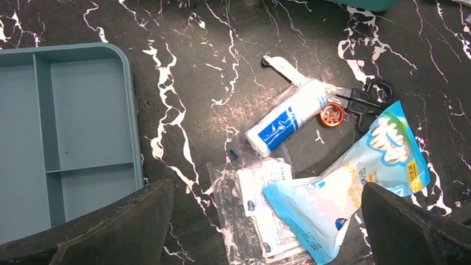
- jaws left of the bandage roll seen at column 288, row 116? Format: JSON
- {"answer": true}
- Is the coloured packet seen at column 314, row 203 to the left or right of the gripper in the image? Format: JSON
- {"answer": "right"}
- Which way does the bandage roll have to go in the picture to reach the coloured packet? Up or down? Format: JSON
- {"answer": "down"}
